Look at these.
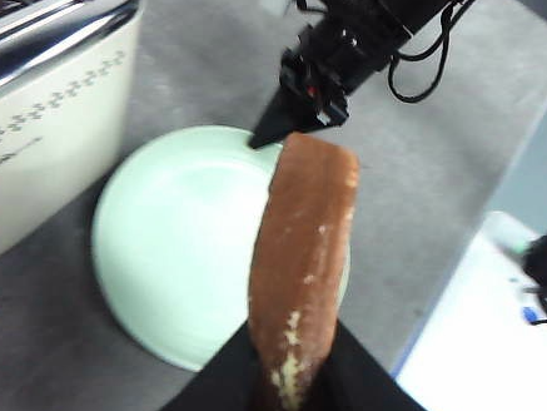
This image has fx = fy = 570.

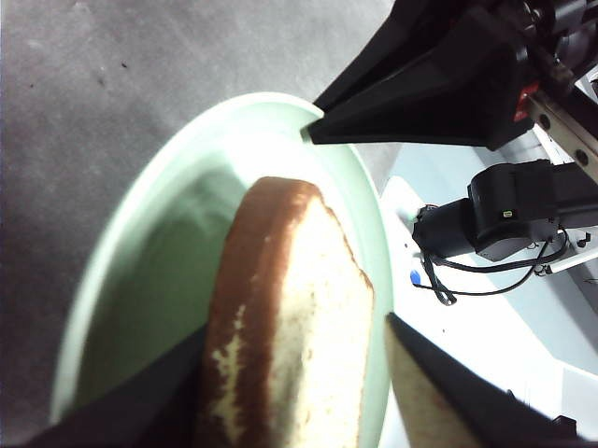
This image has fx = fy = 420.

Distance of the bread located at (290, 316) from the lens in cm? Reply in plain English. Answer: The bread located at (290, 316) has a depth from the camera of 9.4 cm.
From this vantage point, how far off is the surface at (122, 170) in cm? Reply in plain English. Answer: The z-distance from the camera to the surface at (122, 170) is 28.9 cm.
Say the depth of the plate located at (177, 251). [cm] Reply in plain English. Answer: The distance between the lens and the plate located at (177, 251) is 13.6 cm.
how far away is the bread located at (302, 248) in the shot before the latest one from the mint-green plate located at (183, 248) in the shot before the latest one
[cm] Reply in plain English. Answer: The direct distance between the mint-green plate located at (183, 248) in the shot before the latest one and the bread located at (302, 248) in the shot before the latest one works out to 38.8 cm.
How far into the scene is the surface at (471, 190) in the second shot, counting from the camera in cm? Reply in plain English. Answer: Relative to the camera, the surface at (471, 190) in the second shot sits at a depth of 45.1 cm.
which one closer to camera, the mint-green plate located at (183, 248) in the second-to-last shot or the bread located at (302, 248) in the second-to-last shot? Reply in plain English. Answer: Of the mint-green plate located at (183, 248) in the second-to-last shot and the bread located at (302, 248) in the second-to-last shot, the shallower in depth is the bread.
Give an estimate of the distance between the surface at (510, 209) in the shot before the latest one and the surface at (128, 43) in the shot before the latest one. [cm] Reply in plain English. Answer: The segment joining the surface at (510, 209) in the shot before the latest one and the surface at (128, 43) in the shot before the latest one has a length of 45.4 cm.
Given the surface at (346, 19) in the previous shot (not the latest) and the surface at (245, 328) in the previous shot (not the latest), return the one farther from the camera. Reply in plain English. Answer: Measured from the camera, the farther of the surface at (346, 19) in the previous shot (not the latest) and the surface at (245, 328) in the previous shot (not the latest) is the surface at (346, 19) in the previous shot (not the latest).
